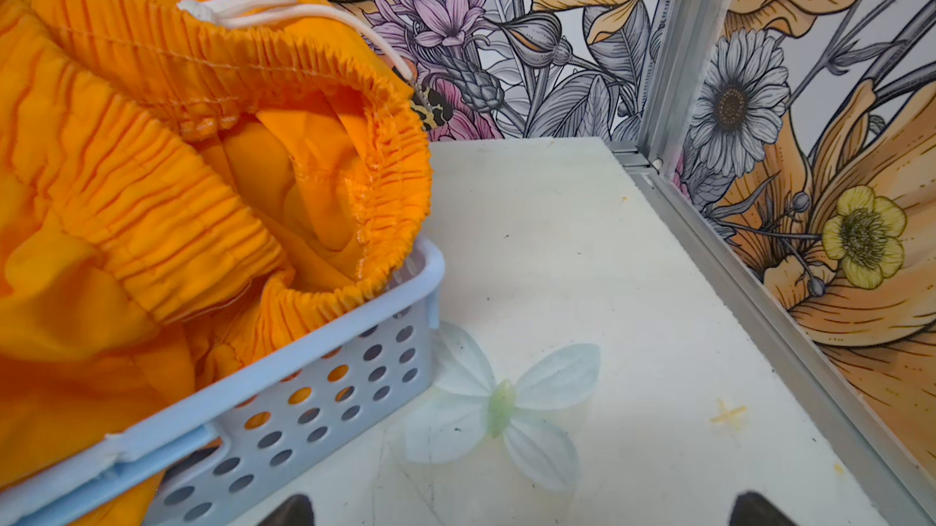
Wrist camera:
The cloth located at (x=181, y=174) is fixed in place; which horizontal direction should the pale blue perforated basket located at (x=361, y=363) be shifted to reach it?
Left.
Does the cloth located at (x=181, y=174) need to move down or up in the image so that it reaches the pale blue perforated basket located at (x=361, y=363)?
Down.
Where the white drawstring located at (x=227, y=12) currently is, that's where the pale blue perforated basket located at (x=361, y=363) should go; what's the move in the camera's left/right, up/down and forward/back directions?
Left 6.3 cm, up 14.1 cm, forward 1.3 cm.
